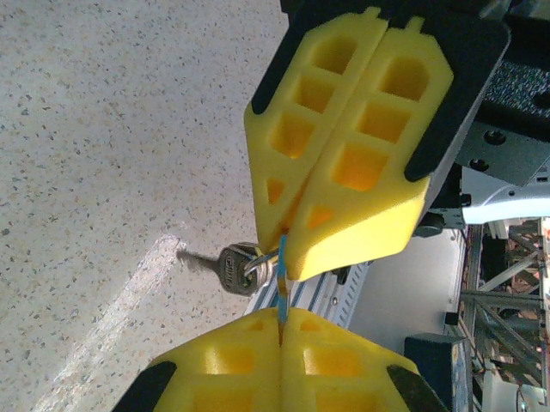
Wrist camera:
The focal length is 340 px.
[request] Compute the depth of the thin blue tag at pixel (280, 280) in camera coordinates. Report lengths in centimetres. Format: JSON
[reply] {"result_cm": 8.2}
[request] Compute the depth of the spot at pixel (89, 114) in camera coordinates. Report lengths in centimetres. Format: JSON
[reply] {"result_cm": 22.4}
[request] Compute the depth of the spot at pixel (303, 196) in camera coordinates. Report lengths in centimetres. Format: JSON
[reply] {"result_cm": 8.1}
